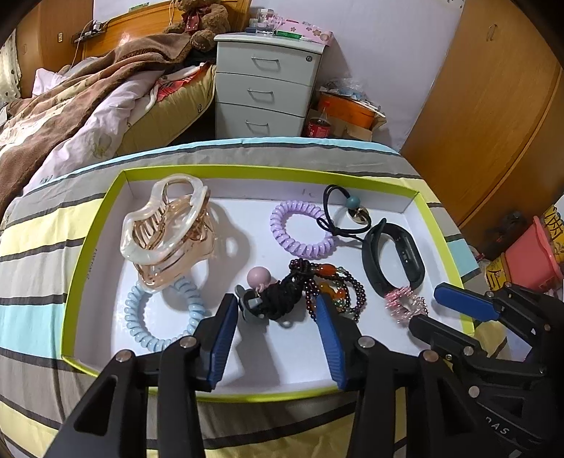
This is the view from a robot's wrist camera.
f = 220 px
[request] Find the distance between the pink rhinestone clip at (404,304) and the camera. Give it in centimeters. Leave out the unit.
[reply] 14.1
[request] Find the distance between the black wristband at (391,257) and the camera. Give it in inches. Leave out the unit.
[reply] 7.0
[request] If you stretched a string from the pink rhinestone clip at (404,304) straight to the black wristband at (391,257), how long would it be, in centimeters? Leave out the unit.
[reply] 4.8
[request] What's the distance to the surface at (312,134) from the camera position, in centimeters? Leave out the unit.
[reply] 94.9
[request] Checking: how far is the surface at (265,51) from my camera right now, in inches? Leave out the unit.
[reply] 24.3
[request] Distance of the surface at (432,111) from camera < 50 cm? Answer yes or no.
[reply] No.
